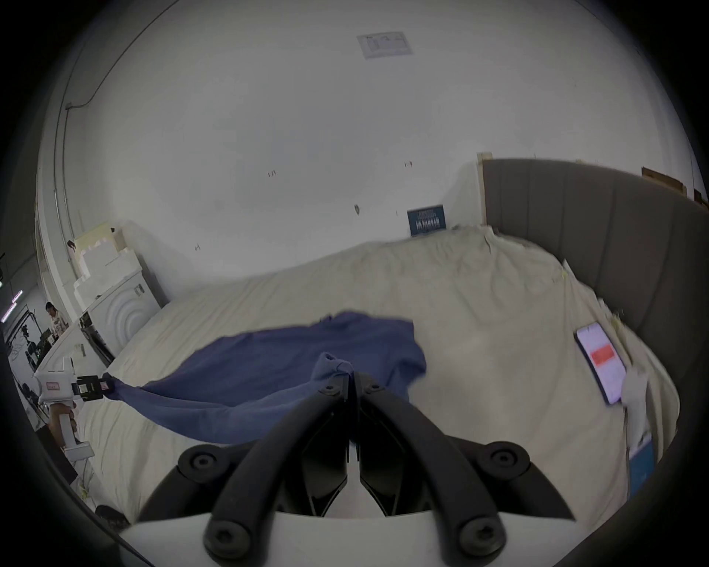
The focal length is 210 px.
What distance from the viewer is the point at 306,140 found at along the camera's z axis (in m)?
0.774

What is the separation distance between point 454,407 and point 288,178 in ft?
3.301

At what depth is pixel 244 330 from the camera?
0.571 m

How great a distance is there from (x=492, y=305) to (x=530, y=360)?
159 millimetres

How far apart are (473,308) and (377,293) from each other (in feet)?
0.833

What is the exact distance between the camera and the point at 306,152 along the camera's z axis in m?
0.801

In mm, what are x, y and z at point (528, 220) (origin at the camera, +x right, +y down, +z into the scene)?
(543, -199, 488)

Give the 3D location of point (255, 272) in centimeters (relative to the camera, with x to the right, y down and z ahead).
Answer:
(-55.9, -6.6, 109.7)

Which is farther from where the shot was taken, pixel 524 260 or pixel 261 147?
pixel 261 147

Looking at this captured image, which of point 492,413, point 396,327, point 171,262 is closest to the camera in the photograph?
point 492,413

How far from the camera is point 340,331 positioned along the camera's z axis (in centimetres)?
43.8

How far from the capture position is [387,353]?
1.143 feet

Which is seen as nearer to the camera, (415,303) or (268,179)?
(415,303)

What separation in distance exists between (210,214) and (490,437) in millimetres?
1364

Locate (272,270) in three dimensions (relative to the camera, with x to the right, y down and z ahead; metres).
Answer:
(-0.450, -0.072, 1.089)

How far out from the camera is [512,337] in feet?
0.995

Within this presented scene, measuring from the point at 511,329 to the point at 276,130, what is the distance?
3.633ft

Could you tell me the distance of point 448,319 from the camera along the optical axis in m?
0.402

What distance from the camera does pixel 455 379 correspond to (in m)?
0.287

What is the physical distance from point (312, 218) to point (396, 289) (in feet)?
1.953

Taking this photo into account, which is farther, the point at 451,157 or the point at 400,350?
the point at 451,157

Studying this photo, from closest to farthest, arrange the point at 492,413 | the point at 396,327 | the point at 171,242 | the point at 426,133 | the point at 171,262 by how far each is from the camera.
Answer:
the point at 492,413 → the point at 396,327 → the point at 426,133 → the point at 171,242 → the point at 171,262

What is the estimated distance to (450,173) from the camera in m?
0.812
